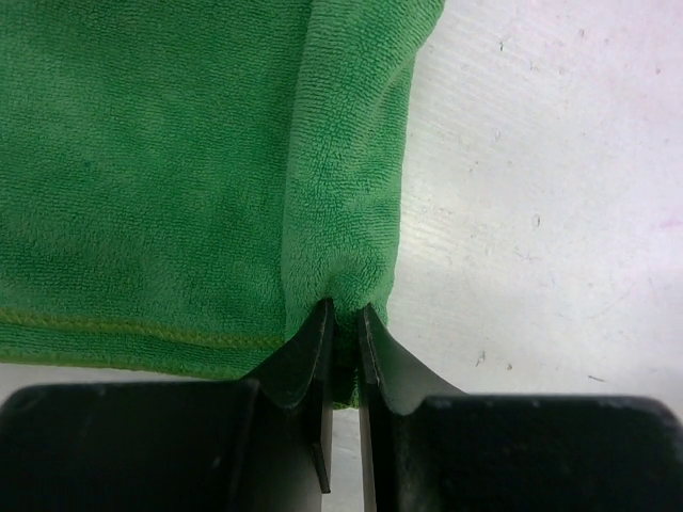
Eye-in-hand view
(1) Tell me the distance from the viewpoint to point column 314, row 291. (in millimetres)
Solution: 142 mm
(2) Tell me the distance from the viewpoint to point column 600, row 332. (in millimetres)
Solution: 198 mm
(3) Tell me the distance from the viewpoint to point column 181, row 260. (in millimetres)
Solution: 150 mm
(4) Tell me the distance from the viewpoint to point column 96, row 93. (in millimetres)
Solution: 141 mm
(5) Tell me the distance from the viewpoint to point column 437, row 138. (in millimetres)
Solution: 172 mm
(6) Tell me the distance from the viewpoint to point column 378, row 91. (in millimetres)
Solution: 139 mm
